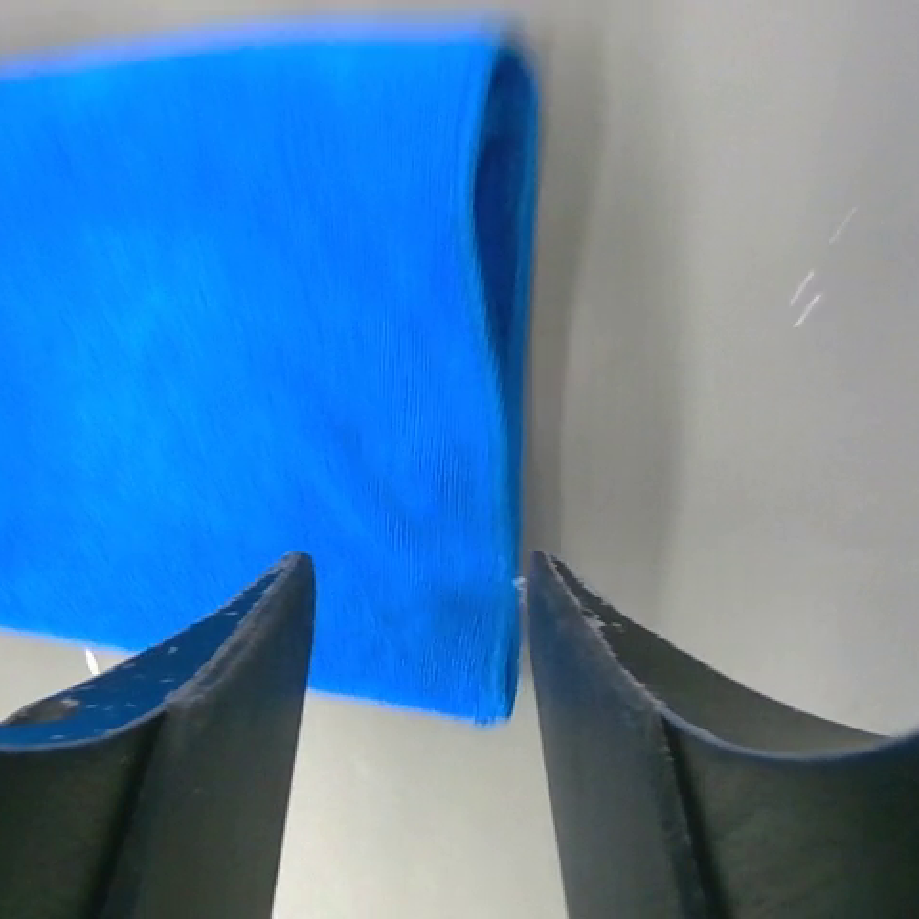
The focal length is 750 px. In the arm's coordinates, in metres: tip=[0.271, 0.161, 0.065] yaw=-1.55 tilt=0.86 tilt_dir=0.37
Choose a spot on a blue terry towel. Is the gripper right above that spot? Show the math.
Blue terry towel: pixel (177, 305)
Going straight down, the gripper lands at: (482, 534)
Error right in the image ≈ -0.089 m
Error up in the image ≈ 0.059 m
Image right, in the arm's axes = (cos(yaw), sin(yaw)) = (cos(-1.55), sin(-1.55)) = (0.021, -1.000)
Image up, in the arm's axes = (-sin(yaw), cos(yaw)) = (1.000, 0.021)
Move = error right × image right + error up × image up = -0.089 × (0.021, -1.000) + 0.059 × (1.000, 0.021) = (0.057, 0.090) m
Target = tip + move = (0.271, 0.161) + (0.057, 0.090) = (0.328, 0.251) m
Distance to move = √(0.057² + 0.090²) = 0.107 m
Lined up (within 0.02 m)? 0.107 ≥ 0.02, so no
